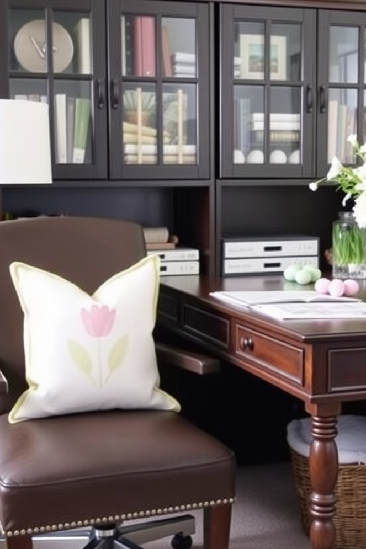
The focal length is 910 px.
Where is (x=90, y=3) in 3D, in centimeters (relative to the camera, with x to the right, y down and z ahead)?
(-29, -85, 286)

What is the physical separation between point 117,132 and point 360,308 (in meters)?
1.10

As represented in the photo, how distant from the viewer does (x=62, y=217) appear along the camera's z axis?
2.70 meters

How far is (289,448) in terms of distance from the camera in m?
3.10

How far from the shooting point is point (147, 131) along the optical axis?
9.73 ft

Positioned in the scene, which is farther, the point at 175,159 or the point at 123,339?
the point at 175,159

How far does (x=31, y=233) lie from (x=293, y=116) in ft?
3.44

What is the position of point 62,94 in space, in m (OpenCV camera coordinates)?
(-0.38, -0.57, 2.88)

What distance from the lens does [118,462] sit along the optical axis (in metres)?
1.98

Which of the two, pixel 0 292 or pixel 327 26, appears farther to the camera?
pixel 327 26

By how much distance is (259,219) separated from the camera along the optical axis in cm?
338

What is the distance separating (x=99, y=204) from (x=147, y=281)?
2.89 ft

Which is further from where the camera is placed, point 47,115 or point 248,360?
point 47,115

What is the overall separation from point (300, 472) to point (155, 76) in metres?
1.33

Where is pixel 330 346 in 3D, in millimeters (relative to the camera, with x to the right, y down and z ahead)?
(307, 151, 1894)

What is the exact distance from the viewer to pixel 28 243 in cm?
255

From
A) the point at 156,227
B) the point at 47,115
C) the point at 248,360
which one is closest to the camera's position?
the point at 248,360

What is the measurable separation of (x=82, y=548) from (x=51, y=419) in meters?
0.35

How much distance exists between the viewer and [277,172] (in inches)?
121

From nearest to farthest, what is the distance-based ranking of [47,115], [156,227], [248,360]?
1. [248,360]
2. [47,115]
3. [156,227]

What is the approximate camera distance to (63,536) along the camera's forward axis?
2.40 meters

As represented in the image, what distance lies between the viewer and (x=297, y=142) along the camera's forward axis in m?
3.11

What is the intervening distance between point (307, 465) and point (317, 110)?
3.95 feet
